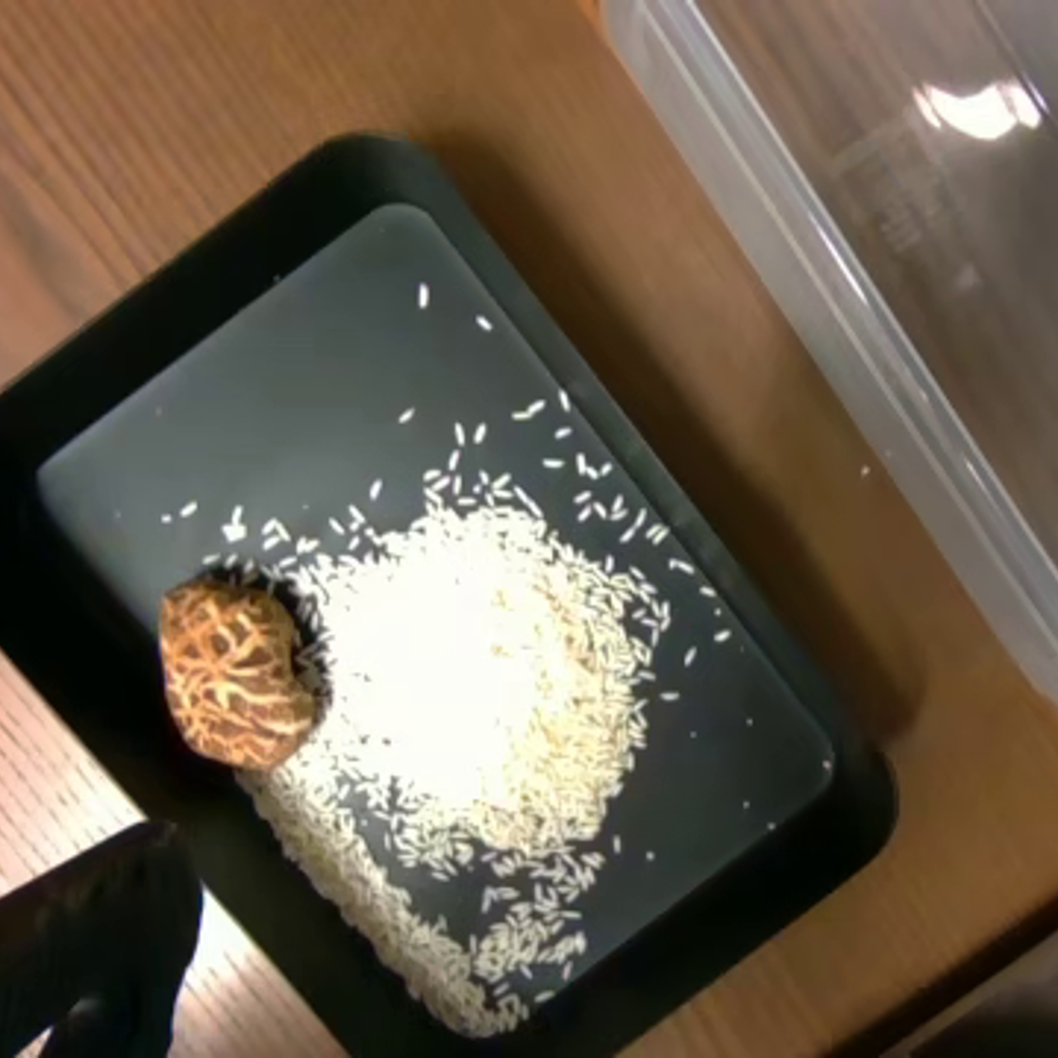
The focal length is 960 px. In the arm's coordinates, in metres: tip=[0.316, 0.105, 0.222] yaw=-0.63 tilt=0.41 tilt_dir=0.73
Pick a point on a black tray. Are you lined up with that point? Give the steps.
Black tray: at (124, 436)
Where the gripper would land: (583, 593)
Error right in the picture: about -0.151 m
Error up in the picture: about 0.051 m
Picture right, in the arm's axes = (cos(yaw), sin(yaw)) = (cos(-0.63), sin(-0.63)) = (0.808, -0.589)
Picture up, in the arm's axes = (-sin(yaw), cos(yaw)) = (0.589, 0.808)
Move = error right * picture right + error up * picture up = -0.151 * (0.808, -0.589) + 0.051 * (0.589, 0.808) = (-0.092, 0.130) m
Target = tip + move = (0.316, 0.105) + (-0.092, 0.130) = (0.224, 0.235) m
Length of the move = sqrt((-0.092)^2 + 0.130^2) = 0.159 m
Lined up (within 0.02 m)? 0.159 >= 0.02, so no
